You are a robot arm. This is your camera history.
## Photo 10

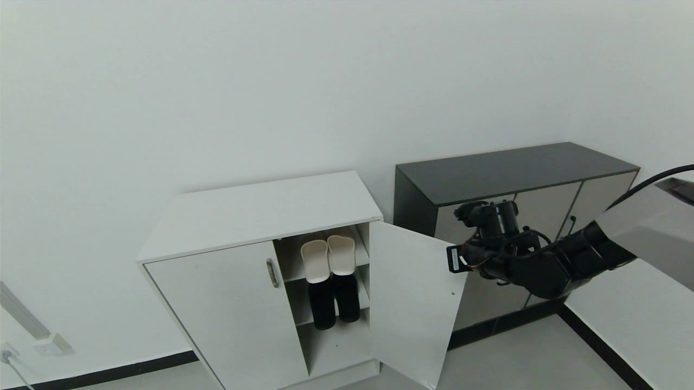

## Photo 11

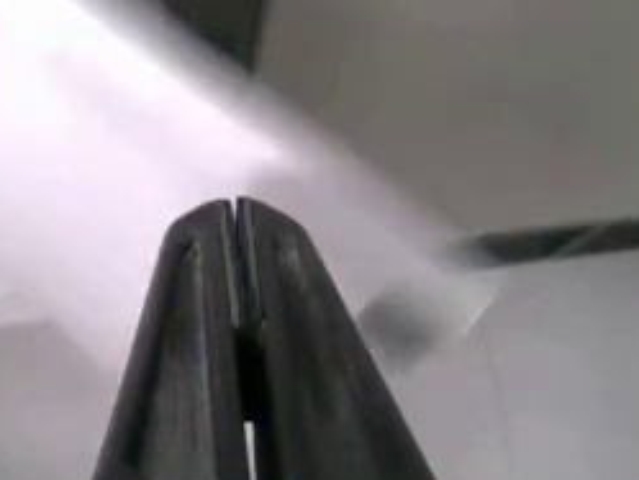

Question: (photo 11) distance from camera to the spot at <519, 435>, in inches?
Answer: ~42.4 inches

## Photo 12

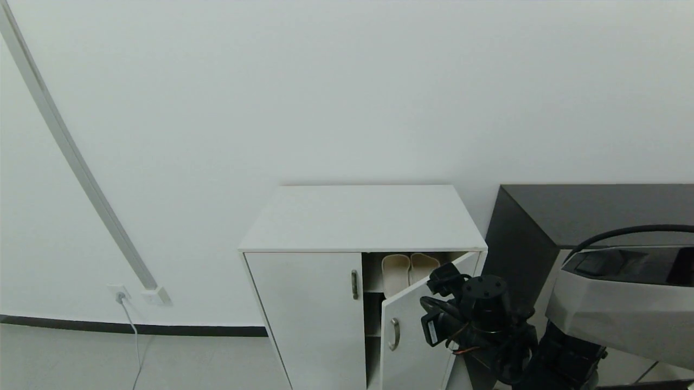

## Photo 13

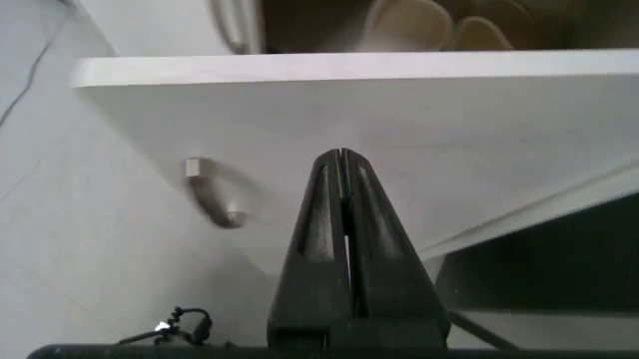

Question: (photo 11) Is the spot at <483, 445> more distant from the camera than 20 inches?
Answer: yes

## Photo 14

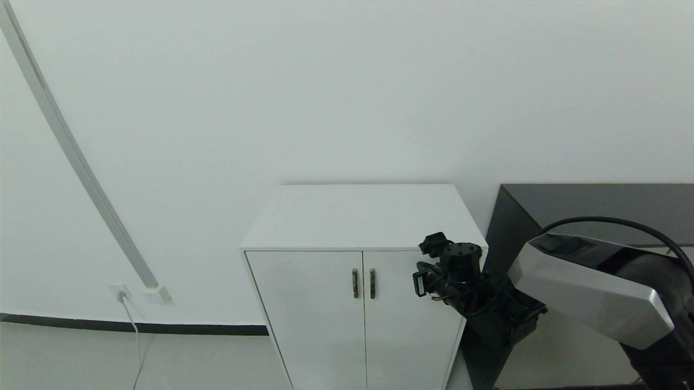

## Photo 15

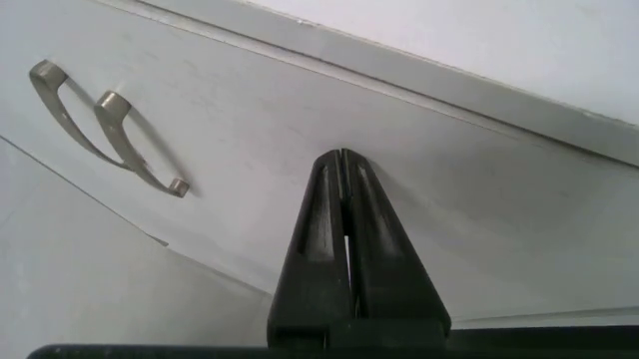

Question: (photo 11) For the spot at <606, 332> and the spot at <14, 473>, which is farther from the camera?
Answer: the spot at <606, 332>

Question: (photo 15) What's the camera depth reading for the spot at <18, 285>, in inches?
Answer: ~28.5 inches

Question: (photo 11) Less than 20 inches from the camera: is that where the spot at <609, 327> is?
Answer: no

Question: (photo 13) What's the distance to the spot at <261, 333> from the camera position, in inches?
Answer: ~34.5 inches

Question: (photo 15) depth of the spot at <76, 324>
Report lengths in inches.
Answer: ~27.4 inches

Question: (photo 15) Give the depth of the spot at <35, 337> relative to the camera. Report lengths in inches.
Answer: ~26.9 inches

